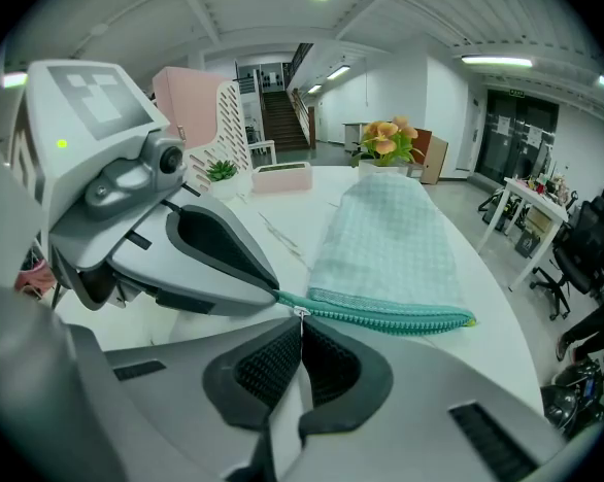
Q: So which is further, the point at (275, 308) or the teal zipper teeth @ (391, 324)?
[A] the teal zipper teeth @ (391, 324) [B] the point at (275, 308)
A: B
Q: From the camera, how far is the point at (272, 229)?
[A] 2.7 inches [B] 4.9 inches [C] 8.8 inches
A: C
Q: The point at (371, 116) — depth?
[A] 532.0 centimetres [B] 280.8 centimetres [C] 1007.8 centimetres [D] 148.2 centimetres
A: B
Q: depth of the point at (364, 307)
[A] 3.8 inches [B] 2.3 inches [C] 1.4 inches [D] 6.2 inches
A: A
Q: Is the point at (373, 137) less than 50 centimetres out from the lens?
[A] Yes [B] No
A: A
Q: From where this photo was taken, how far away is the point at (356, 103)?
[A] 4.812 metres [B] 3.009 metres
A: B
